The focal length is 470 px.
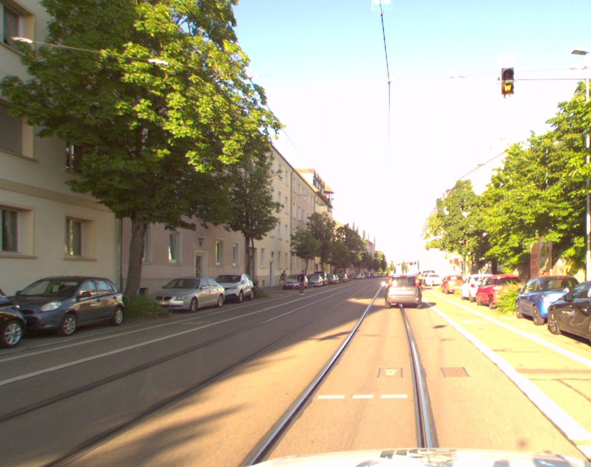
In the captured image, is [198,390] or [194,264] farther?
[194,264]

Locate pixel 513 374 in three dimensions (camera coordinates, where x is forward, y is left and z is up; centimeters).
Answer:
(627, -321, -205)

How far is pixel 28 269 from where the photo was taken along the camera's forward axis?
17.7 m

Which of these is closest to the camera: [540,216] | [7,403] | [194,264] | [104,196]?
[7,403]

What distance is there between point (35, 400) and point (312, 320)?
9.87 m

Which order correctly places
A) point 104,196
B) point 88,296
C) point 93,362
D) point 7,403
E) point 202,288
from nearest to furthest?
point 7,403, point 93,362, point 88,296, point 104,196, point 202,288

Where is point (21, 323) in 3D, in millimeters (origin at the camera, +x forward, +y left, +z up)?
(12158, 5824, -2033)

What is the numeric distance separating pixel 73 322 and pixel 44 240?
5.70m

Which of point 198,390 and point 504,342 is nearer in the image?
point 198,390

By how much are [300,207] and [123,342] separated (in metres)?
52.4

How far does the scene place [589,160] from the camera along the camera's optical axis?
14441 mm

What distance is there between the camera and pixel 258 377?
705cm

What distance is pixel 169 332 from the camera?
1366 cm

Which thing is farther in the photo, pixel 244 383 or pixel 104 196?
pixel 104 196

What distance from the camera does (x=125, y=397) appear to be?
21.1 ft

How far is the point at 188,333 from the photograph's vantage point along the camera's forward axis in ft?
43.4

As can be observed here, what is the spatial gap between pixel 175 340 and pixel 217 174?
27.6 feet

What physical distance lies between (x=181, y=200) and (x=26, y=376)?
1029 cm

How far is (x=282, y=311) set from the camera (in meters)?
19.1

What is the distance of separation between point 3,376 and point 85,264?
12621 mm

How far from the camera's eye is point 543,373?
6.30m

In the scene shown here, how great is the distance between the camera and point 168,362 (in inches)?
343

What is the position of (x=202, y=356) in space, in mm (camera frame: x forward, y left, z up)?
(9190, 1598, -2263)
